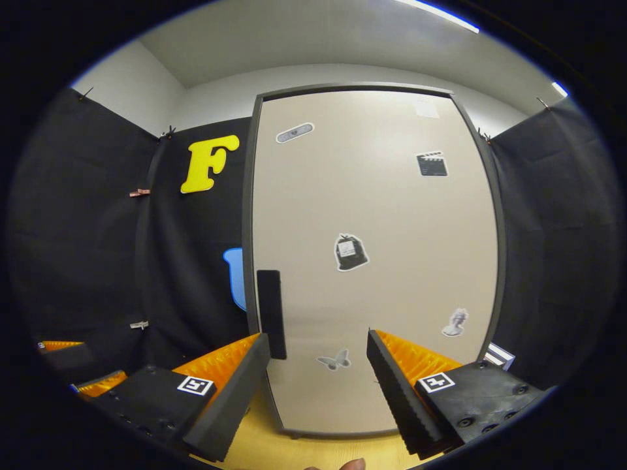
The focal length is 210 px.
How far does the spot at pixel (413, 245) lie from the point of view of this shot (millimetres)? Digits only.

229

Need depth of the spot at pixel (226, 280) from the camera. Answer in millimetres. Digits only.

707

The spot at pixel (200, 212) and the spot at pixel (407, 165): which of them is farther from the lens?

spot at pixel (200, 212)

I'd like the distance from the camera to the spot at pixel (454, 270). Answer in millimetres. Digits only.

215

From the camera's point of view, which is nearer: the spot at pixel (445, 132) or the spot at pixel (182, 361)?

spot at pixel (445, 132)

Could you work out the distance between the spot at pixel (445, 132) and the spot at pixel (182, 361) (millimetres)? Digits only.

1171

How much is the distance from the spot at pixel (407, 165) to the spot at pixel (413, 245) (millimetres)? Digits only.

117

